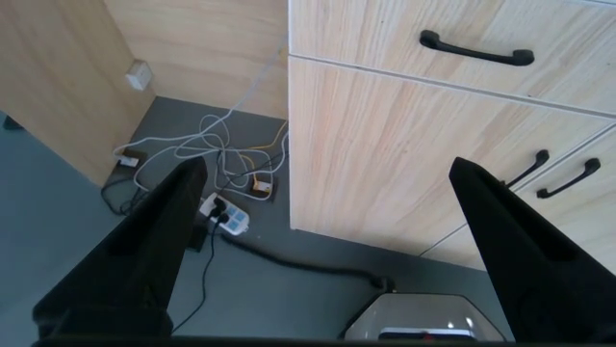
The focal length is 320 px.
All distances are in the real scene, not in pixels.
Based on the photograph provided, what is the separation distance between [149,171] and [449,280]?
108.1 cm

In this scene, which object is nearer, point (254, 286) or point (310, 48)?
point (310, 48)

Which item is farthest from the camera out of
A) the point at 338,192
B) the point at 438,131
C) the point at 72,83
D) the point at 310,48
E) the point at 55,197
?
the point at 55,197

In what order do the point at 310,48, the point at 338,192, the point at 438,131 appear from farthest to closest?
the point at 338,192 > the point at 438,131 > the point at 310,48

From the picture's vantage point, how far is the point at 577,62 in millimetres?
361

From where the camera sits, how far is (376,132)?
53.3 cm

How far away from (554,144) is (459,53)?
0.806 ft

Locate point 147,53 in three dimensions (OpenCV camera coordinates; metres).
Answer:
(-0.556, -0.423, 1.101)

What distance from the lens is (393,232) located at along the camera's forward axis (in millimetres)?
894

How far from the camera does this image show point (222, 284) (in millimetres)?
989

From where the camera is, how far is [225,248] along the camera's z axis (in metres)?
1.039

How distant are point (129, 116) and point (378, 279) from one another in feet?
3.394

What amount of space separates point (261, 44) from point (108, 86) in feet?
1.711

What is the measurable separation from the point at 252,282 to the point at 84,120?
0.715m

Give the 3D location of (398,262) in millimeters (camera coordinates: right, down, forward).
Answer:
(291, 279, 1052)

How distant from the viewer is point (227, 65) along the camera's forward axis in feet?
3.535

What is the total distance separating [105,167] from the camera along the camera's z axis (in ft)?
3.614

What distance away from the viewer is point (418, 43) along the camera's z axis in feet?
1.244

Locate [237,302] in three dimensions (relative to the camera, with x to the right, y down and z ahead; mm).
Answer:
(-219, 377, 970)

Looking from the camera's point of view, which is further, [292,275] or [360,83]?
[292,275]

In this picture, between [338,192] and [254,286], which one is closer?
[338,192]

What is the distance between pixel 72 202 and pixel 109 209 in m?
0.127

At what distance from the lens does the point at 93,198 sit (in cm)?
108.8
